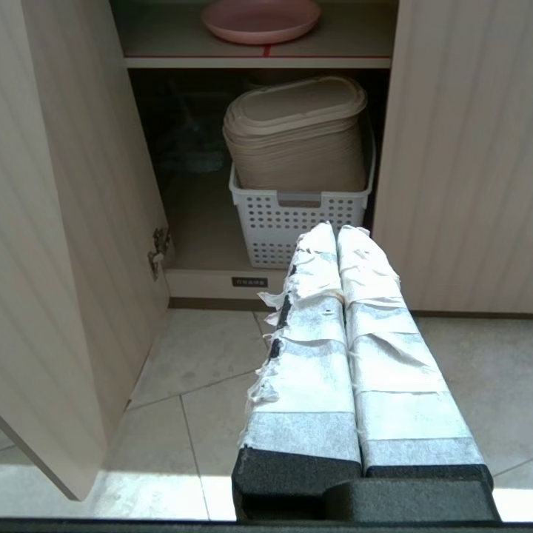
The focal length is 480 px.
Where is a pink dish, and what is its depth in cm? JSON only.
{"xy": [261, 21], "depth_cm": 81.0}
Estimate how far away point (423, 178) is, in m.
0.72
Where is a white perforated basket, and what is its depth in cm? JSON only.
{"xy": [297, 214], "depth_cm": 86.9}
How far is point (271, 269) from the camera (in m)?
0.93
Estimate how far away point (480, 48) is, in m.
0.58
